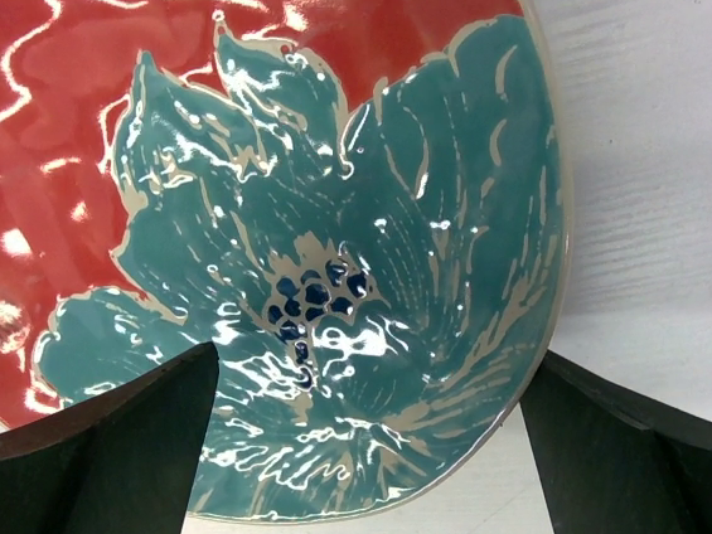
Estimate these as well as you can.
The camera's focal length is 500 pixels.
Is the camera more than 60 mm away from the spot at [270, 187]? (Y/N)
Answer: Y
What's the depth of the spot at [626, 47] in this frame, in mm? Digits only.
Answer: 126
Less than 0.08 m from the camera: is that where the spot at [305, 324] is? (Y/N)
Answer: N
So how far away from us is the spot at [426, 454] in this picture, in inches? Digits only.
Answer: 5.8
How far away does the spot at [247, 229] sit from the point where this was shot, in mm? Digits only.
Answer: 144
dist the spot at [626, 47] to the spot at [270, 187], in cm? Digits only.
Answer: 10.0
